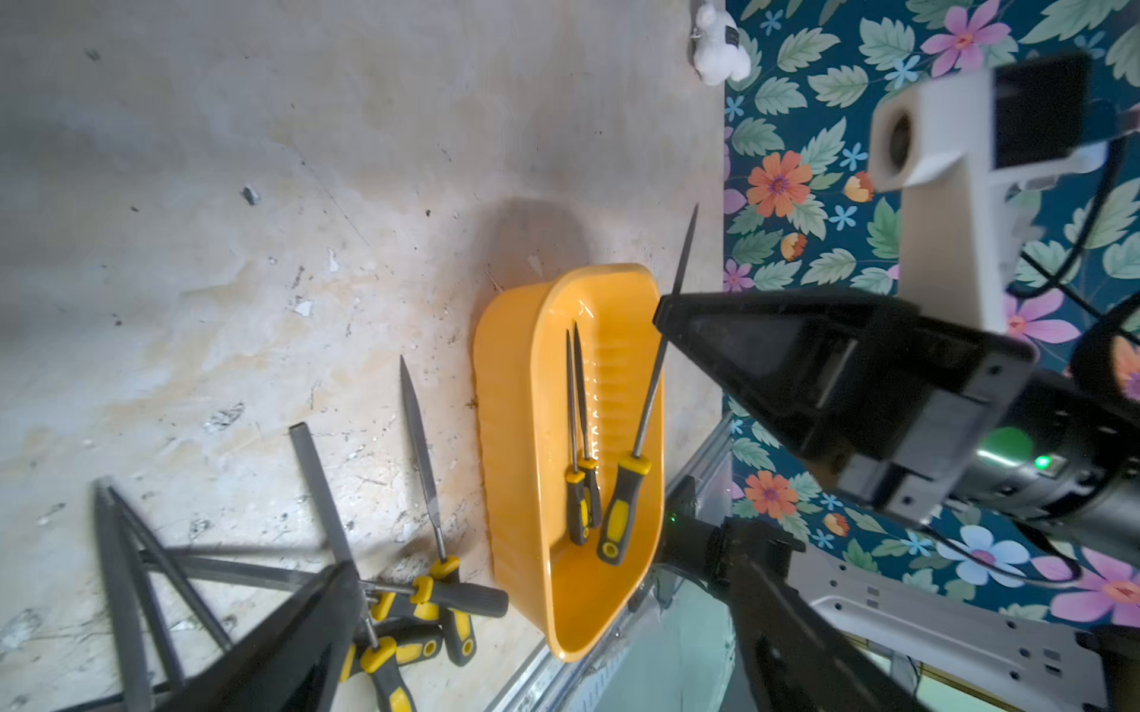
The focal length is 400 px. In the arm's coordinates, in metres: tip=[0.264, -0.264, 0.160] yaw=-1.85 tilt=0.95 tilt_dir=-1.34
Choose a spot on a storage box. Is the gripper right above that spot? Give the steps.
Storage box: at (512, 431)
Going straight down, the gripper lands at: (310, 460)
Gap right in the picture ≈ 0.091 m
Gap up in the picture ≈ 0.003 m
Picture right, in the arm's axes = (cos(yaw), sin(yaw)) = (cos(-1.85), sin(-1.85)) = (-0.276, -0.961)
Picture up, in the arm's axes = (-sin(yaw), cos(yaw)) = (0.961, -0.276)
Move = gap right × picture right + gap up × picture up = 0.091 × (-0.276, -0.961) + 0.003 × (0.961, -0.276) = (-0.022, -0.088) m
Goal = tip + move = (0.264, -0.264) + (-0.022, -0.088) = (0.242, -0.352) m
Length of the move = √((-0.022)² + (-0.088)²) = 0.091 m
Lined up (within 0.02 m)? 0.091 ≥ 0.02, so no
